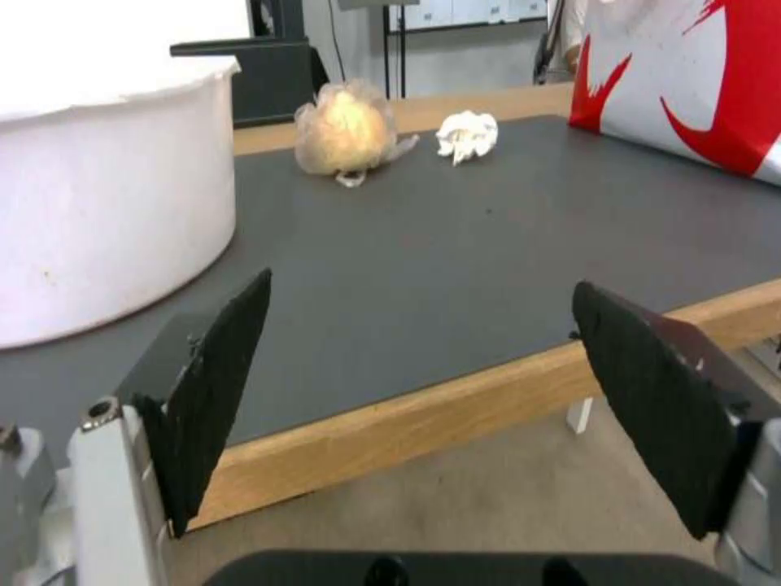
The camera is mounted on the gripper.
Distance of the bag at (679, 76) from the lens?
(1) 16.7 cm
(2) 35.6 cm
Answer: 2
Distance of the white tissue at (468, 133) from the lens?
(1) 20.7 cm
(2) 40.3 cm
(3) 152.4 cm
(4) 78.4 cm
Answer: 2
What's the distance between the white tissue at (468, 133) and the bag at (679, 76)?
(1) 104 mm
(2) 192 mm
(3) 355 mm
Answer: 2
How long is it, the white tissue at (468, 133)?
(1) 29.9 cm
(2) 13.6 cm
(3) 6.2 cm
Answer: 3
